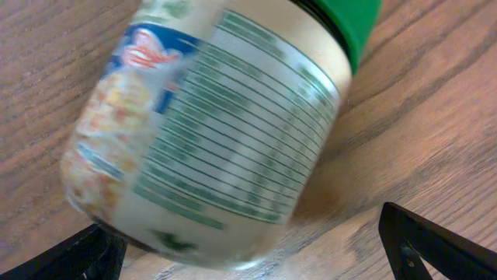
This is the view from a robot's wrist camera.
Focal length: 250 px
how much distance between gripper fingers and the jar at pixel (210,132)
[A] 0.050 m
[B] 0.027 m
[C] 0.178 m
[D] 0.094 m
[A]

